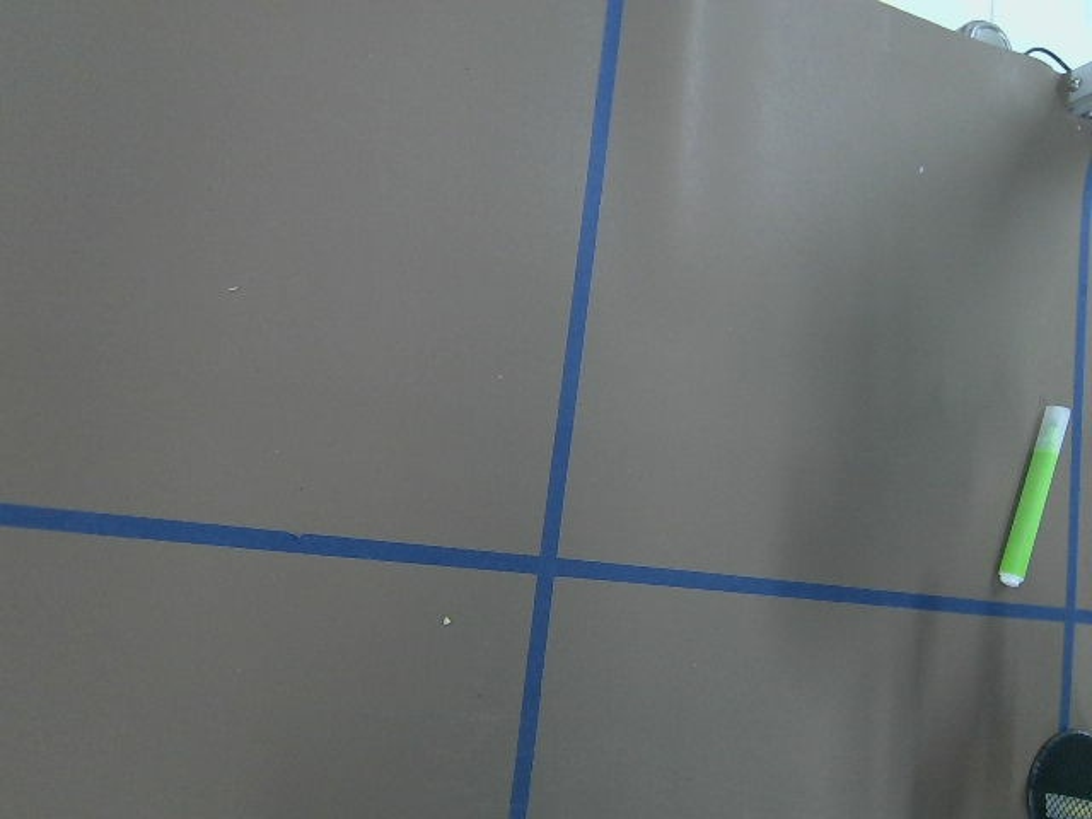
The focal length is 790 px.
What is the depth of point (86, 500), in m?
0.364
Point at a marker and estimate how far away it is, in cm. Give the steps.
Location: (1055, 418)
Opposite edges: (1008, 586), (1058, 407)
Apparent size = √((1058 - 1008)² + (586 - 407)²) = 186 px
Physical size ≈ 13.4 cm
Depth = focal length × physical size / apparent size = 790 × 13.4 / 186 = 56.9 cm
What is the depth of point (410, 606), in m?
0.410
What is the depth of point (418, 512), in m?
0.414
